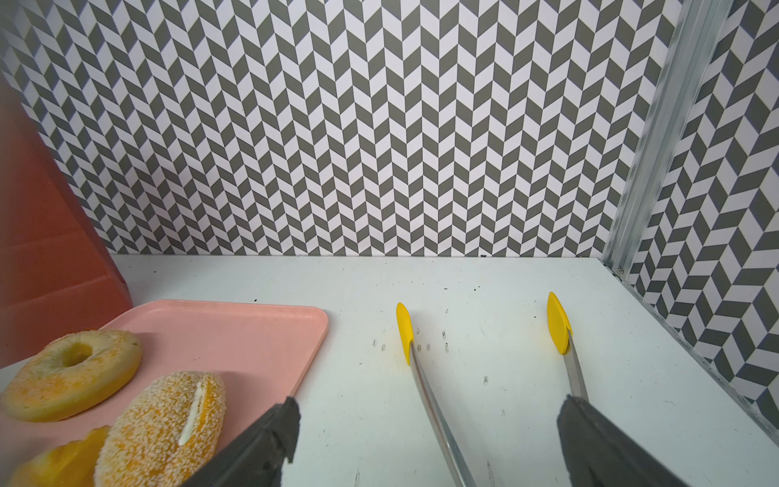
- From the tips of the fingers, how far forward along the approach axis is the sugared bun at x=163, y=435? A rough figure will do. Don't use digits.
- Four centimetres.
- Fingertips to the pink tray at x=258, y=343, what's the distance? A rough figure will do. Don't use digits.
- Twenty-eight centimetres.
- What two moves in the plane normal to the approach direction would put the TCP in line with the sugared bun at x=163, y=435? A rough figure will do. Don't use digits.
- Left sixteen centimetres / down nine centimetres.
